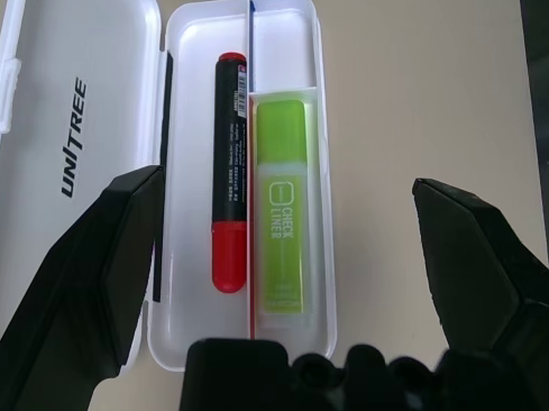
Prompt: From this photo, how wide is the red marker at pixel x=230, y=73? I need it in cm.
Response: 1.6 centimetres

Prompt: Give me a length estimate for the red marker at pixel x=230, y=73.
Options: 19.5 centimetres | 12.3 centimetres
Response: 12.3 centimetres

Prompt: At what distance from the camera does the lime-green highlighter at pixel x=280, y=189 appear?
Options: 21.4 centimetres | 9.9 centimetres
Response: 21.4 centimetres

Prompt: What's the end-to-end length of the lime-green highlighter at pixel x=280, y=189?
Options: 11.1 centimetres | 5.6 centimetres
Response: 11.1 centimetres

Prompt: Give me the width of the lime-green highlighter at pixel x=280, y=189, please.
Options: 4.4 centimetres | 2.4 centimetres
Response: 2.4 centimetres

